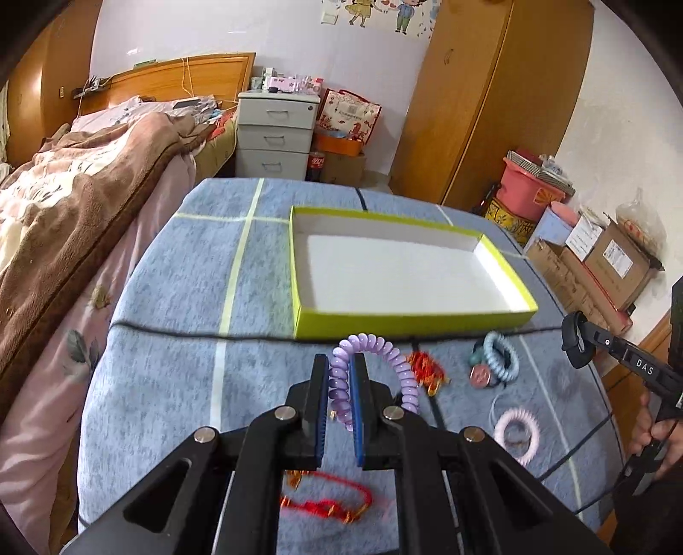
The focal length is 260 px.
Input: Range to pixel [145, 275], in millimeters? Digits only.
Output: 197
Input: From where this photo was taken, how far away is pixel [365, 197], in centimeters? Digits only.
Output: 39.1
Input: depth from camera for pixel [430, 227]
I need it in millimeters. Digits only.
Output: 319
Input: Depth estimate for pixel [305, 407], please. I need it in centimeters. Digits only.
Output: 7.9
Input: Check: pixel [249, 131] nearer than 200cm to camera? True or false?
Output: true
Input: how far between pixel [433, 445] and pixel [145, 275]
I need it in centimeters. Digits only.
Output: 25.4
